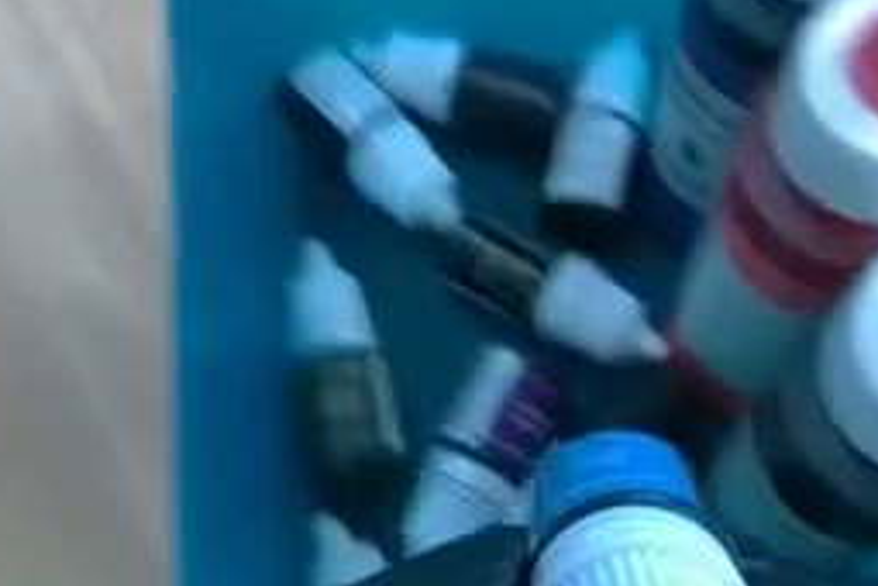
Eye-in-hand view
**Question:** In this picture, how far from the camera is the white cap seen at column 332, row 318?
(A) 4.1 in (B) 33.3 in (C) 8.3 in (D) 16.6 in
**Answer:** (C)

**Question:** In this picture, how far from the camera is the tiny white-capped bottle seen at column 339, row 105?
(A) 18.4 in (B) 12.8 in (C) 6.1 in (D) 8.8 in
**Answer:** (D)

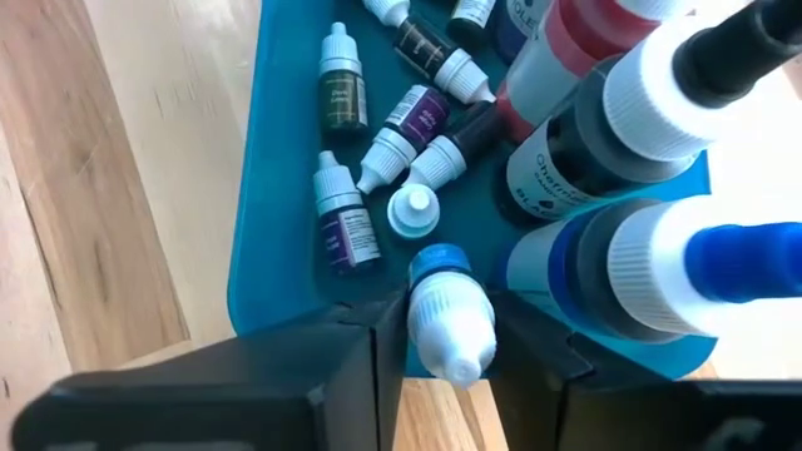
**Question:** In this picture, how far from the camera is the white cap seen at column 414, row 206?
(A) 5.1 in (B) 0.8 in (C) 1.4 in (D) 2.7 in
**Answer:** (A)

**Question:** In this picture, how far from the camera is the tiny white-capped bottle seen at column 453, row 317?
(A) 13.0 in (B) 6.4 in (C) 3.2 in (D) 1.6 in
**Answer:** (C)

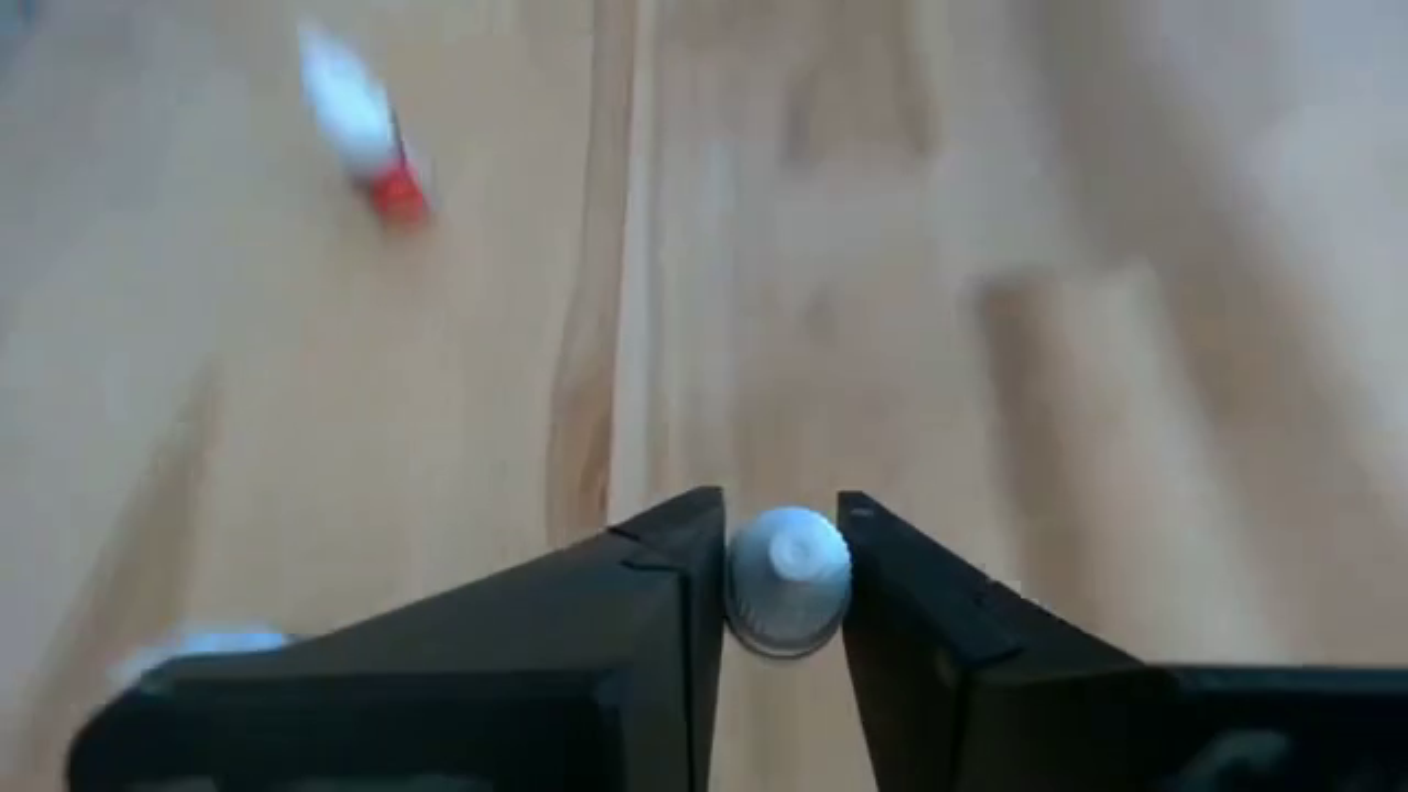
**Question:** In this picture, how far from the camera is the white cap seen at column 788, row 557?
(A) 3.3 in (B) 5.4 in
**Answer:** (A)

